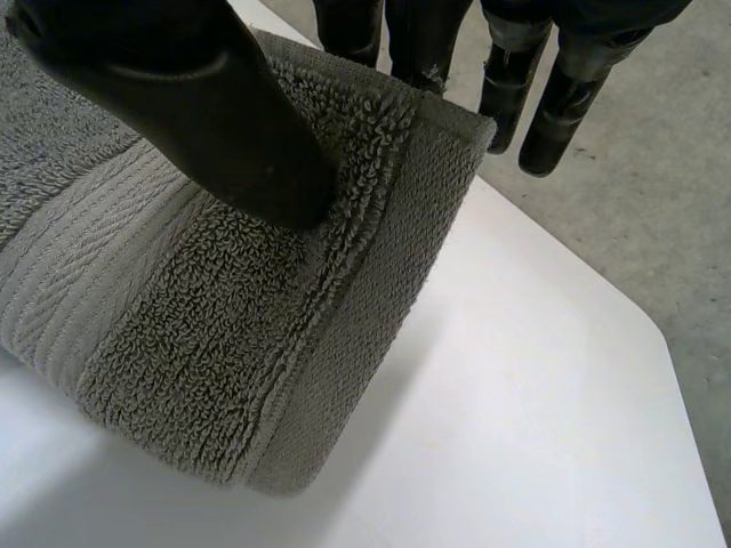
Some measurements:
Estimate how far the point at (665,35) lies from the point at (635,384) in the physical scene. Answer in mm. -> 391 millimeters.
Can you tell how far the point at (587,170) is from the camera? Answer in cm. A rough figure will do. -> 59 centimeters.
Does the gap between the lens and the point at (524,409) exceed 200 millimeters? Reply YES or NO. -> YES.
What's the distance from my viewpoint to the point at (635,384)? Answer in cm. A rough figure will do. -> 43 centimeters.
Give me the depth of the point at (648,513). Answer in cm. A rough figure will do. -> 30 centimeters.
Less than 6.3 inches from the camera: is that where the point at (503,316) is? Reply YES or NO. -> NO.
